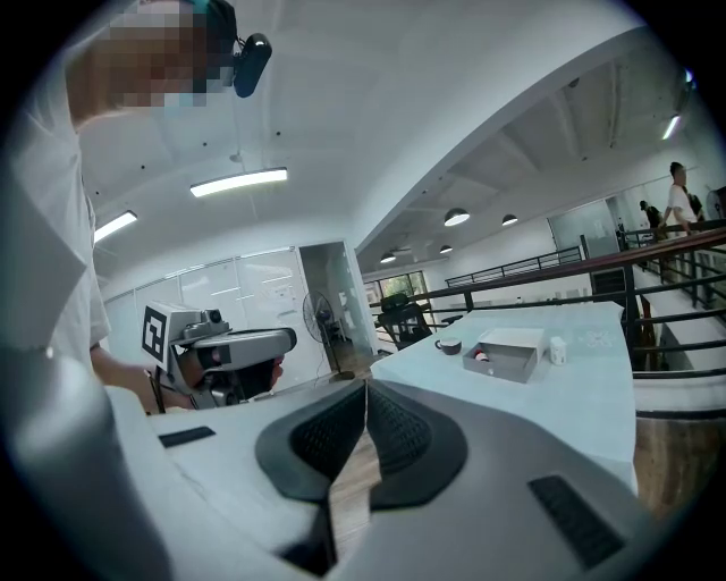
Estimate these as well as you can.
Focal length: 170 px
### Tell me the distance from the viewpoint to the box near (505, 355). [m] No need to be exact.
0.5 meters.

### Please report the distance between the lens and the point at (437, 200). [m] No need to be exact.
4.6 meters.

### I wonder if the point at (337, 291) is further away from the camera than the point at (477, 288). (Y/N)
Y.

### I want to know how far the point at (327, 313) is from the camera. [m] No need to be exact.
2.5 meters.

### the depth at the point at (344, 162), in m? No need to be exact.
2.7 meters.

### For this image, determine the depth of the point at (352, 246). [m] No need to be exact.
3.4 meters.

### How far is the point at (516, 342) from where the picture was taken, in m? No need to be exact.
0.5 meters.

